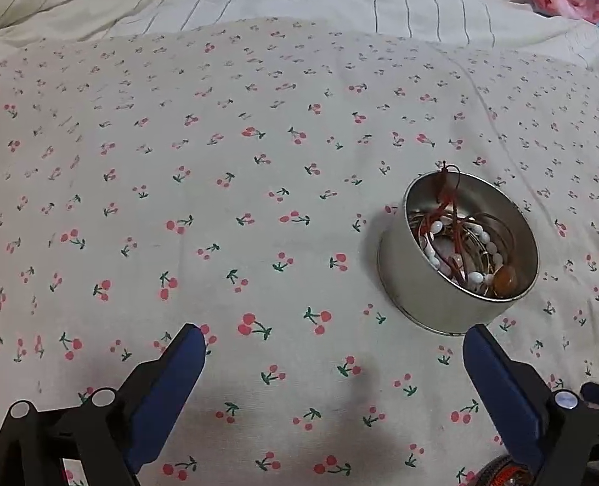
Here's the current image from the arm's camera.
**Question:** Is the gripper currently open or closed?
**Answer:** The gripper is open.

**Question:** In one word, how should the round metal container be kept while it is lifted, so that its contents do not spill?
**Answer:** Upright

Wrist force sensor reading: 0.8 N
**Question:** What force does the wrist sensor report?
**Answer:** It reports 0.8 N.

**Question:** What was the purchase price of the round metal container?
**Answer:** The photo cannot show that.

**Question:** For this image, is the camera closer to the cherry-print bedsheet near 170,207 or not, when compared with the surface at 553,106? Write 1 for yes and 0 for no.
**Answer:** 1

